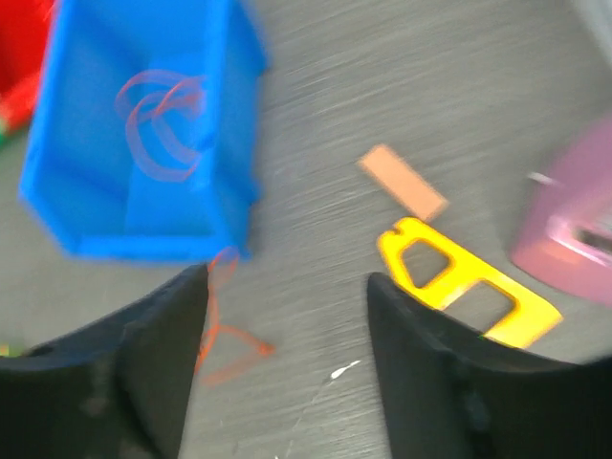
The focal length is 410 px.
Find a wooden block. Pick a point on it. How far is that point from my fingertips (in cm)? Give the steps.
Where the fingertips would meet: at (285, 277), depth ≈ 14.9 cm
Wooden block: at (382, 163), depth ≈ 34.5 cm
Forward = object depth − fingertip depth = 34.5 − 14.9 = 19.6 cm
Right of the fingertips ≈ 7.7 cm
Down from the fingertips ≈ -7.3 cm
Total distance = √(forward² + right² + down²) = √(19.6² + 7.7² + (-7.3)²) = 22.3 cm
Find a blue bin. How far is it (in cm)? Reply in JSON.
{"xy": [115, 214], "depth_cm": 37.7}
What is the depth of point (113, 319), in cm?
9.5
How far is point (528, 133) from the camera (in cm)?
33.4
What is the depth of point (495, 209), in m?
0.327
